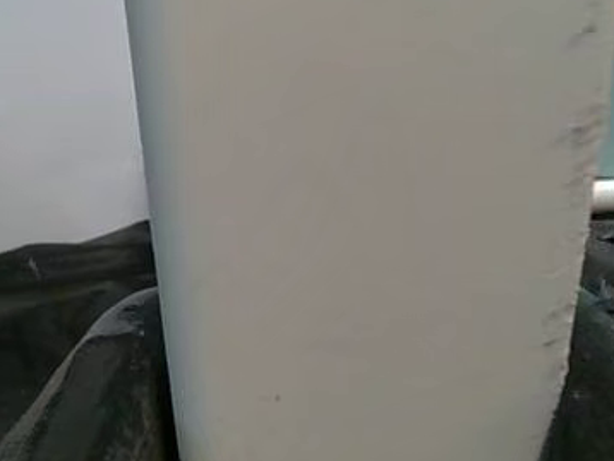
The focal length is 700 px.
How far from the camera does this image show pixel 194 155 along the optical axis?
2.37 inches

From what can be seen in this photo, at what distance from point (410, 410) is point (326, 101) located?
3.2 cm

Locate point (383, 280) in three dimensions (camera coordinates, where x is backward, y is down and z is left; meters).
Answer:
(-0.065, 0.005, -0.007)

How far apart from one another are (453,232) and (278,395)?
0.075 ft

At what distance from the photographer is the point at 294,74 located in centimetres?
5.8

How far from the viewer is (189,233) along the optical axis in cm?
6.2

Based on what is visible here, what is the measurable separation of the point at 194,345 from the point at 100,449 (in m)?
0.01

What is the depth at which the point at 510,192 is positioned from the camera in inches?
2.47

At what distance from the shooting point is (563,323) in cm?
6.8

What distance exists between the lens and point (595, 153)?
63 mm

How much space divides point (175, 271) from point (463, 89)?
0.03 meters

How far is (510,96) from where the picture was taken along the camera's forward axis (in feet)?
0.20

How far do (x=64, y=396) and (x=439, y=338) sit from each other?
0.120ft

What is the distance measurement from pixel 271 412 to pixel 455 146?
0.03m

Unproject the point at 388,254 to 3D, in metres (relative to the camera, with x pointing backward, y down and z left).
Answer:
(-0.064, 0.002, -0.007)

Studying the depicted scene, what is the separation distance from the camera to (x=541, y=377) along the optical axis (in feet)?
0.23

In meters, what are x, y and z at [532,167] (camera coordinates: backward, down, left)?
(-0.062, -0.006, -0.020)

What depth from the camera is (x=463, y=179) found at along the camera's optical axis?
2.45 inches
